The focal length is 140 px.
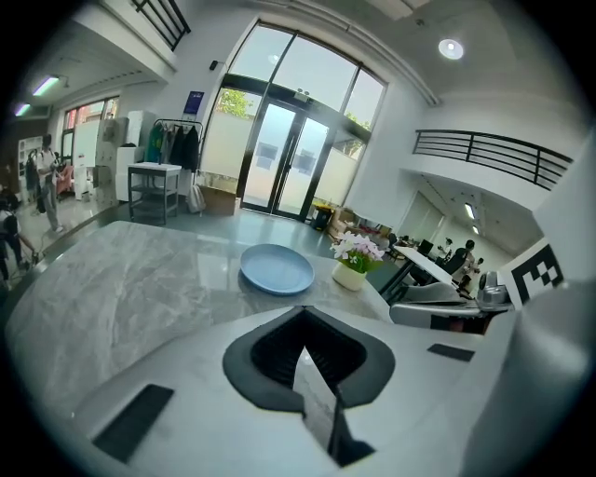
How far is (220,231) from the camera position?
1.86 metres

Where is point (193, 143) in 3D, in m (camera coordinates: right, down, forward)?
(-1.704, -1.506, 1.664)

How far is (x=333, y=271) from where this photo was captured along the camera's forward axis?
52.8 cm

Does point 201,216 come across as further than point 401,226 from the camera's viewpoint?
No

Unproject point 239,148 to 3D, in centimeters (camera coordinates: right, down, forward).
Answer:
(-118.0, -175.4, 234.8)

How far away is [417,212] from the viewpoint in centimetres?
408.1

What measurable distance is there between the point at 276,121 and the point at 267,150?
1.993 ft

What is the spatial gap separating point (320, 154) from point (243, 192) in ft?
6.05

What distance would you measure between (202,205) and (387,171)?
416.7 centimetres

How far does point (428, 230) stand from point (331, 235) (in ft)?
16.60

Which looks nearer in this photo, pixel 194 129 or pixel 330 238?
pixel 194 129

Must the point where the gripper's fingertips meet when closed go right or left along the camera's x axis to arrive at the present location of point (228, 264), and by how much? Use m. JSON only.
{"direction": "left", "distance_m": 0.228}

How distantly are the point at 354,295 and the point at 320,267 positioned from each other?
0.17 m

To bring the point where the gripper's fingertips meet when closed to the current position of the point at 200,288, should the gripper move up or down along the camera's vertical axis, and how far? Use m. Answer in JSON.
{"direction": "down", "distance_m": 0.068}

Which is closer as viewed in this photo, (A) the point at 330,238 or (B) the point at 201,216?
(B) the point at 201,216

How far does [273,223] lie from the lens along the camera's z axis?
2.75 m

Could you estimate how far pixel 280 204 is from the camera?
309.1 cm

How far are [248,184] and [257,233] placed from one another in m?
1.23

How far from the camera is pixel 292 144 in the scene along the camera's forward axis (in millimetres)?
2555

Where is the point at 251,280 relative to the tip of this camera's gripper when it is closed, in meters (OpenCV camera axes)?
(-0.137, 0.060, 0.245)

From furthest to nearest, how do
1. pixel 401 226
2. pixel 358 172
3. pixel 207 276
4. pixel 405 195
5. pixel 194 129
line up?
1. pixel 401 226
2. pixel 405 195
3. pixel 358 172
4. pixel 194 129
5. pixel 207 276

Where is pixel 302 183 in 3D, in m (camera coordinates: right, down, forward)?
(0.040, -1.223, 2.982)

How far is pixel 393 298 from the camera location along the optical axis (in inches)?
34.54

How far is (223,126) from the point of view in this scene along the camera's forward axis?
6.771 ft

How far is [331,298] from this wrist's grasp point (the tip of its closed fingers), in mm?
345

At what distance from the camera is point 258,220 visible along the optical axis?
2.64 metres

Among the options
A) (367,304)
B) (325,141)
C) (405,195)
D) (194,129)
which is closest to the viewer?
(367,304)
